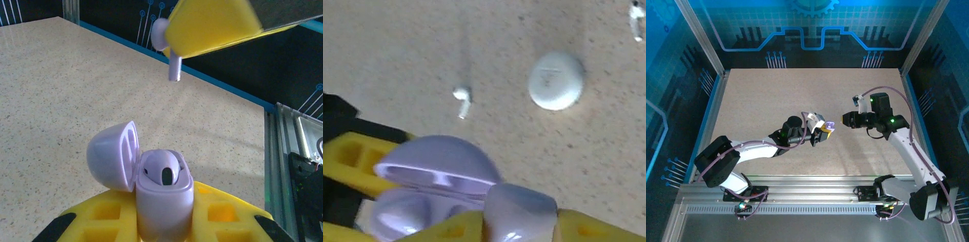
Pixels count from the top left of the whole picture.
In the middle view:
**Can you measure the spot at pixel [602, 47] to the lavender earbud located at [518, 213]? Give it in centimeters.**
roughly 26.7 cm

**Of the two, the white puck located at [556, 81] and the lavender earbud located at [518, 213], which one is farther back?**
the white puck

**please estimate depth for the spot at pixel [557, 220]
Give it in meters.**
roughly 0.085 m

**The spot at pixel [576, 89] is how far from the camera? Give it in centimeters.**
roughly 31.7 cm

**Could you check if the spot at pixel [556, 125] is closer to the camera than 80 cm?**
yes

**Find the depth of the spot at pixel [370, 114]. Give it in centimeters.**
roughly 50.8 cm

